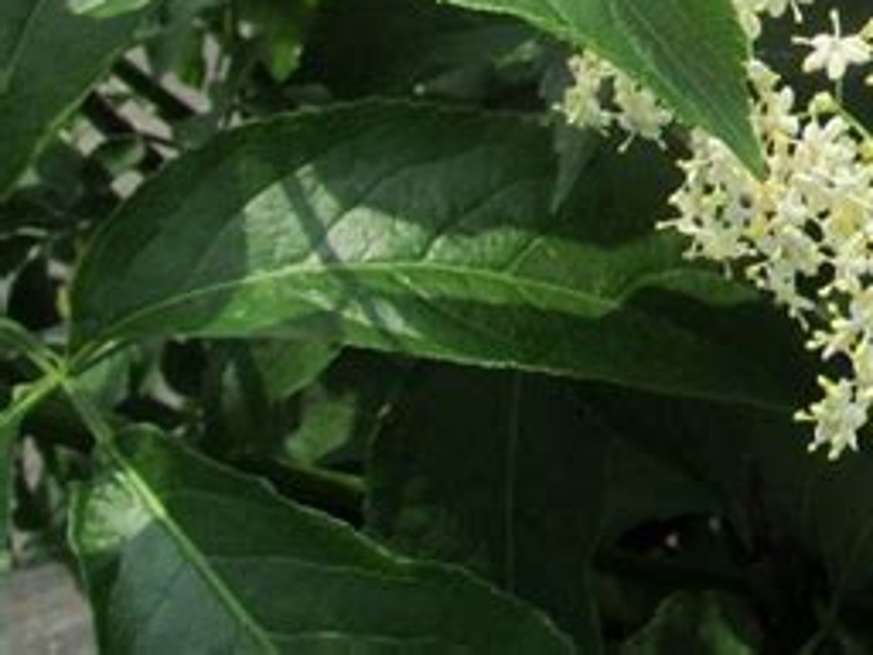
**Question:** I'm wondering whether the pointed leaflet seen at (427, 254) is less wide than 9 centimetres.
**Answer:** Yes.

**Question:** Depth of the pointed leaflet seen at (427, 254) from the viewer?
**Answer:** 74.8 centimetres.

